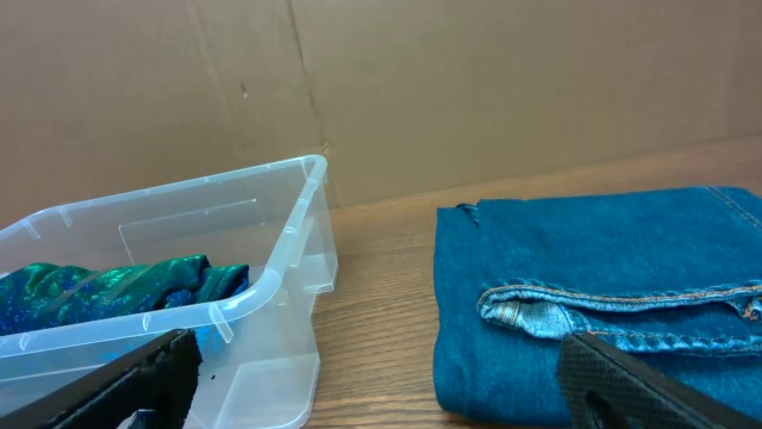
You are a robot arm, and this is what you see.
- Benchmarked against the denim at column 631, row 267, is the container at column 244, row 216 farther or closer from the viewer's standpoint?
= farther
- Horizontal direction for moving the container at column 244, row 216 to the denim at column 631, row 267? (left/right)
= right
